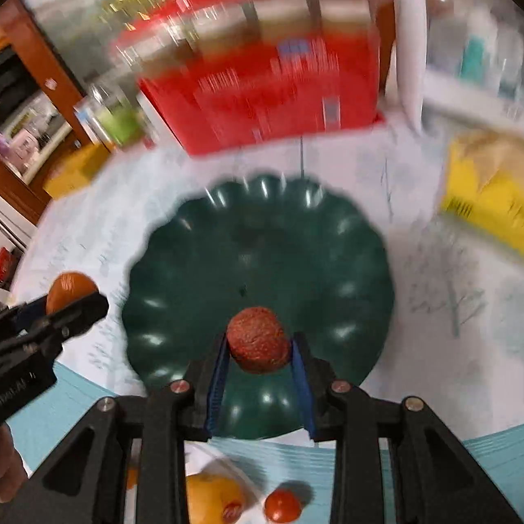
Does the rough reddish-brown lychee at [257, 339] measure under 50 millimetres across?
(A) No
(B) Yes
(B) Yes

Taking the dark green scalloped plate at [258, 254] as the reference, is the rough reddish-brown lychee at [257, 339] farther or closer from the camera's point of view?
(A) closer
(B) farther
(A) closer

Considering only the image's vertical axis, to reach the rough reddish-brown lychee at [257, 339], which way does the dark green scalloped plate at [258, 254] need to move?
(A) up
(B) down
(B) down

